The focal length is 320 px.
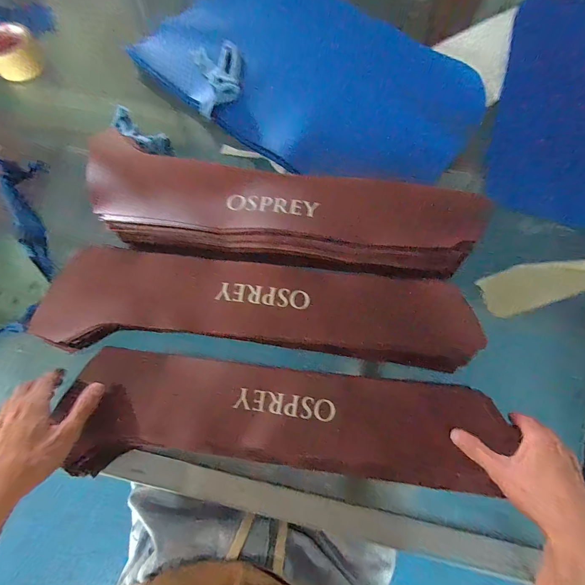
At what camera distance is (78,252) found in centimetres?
46.5

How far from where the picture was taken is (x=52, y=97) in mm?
732

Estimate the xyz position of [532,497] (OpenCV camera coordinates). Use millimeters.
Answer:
(227, 194, 300)

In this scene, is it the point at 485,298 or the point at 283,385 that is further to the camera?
the point at 485,298

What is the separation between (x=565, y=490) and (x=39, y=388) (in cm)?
56.4

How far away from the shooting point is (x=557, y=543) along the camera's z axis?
0.28 metres

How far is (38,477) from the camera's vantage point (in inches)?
12.60

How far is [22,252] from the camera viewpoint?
0.49 meters

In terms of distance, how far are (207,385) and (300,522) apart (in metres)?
0.25

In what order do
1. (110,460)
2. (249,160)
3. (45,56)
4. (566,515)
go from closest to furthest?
1. (566,515)
2. (110,460)
3. (249,160)
4. (45,56)

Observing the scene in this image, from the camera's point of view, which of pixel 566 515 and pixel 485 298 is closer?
pixel 566 515

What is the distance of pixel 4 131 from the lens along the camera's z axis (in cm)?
68.6

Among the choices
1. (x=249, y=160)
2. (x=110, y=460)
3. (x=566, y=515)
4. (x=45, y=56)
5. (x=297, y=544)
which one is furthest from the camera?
(x=45, y=56)

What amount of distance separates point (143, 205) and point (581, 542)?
1.996ft

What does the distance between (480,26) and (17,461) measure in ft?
3.44

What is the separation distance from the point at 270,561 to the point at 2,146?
95.0 centimetres

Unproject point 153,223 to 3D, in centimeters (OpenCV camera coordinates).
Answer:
(-19.4, -9.7, 44.5)

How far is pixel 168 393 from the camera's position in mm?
407

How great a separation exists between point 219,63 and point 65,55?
41.0 centimetres

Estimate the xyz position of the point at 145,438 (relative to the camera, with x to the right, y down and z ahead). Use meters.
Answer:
(-0.185, 0.183, 0.401)

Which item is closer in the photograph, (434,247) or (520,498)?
(520,498)

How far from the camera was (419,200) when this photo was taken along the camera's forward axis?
16.85 inches

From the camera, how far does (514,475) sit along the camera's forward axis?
319 mm
